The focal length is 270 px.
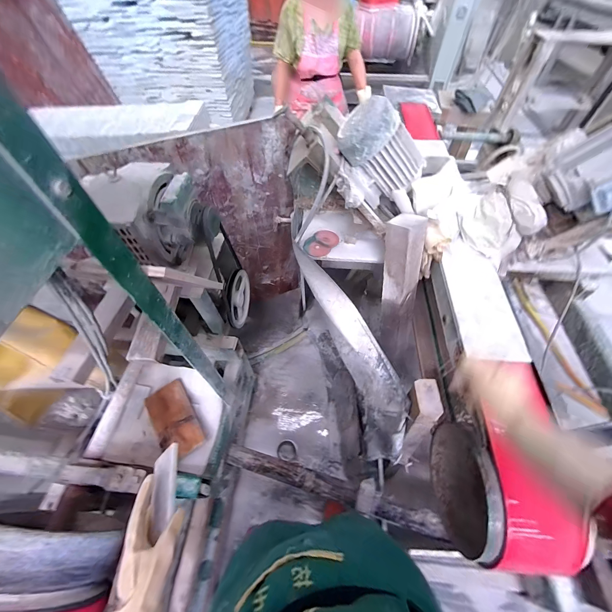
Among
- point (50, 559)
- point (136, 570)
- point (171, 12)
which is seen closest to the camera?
point (136, 570)

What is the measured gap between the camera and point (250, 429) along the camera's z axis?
1211 mm

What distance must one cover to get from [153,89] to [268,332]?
205.9 cm

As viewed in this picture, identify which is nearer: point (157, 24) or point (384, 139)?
point (384, 139)

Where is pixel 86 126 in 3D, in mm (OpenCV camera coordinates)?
(-878, -717, 1085)

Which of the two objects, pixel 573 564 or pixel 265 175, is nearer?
pixel 573 564

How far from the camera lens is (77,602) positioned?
47.0cm

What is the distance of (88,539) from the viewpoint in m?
0.500

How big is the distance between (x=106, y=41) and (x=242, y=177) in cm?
174.5

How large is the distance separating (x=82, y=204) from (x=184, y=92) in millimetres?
2392

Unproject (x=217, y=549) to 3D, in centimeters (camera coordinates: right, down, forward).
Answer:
(-28.8, 79.3, 88.5)

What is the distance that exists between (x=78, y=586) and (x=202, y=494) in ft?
1.014

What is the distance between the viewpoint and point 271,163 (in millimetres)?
972

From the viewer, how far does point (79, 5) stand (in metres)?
1.514

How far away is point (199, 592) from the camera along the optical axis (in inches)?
30.76

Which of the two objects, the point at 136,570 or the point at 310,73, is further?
the point at 310,73

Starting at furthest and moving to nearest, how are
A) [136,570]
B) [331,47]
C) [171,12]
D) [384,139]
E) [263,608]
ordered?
[171,12], [331,47], [384,139], [136,570], [263,608]

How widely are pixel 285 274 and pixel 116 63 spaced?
186.2 centimetres

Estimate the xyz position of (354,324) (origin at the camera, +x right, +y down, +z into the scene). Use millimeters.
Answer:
(143, 56, 806)

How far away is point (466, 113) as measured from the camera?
5.281 feet

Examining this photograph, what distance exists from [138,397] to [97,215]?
0.723m

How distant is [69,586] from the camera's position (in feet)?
1.535

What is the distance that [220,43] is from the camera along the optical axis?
6.173 feet
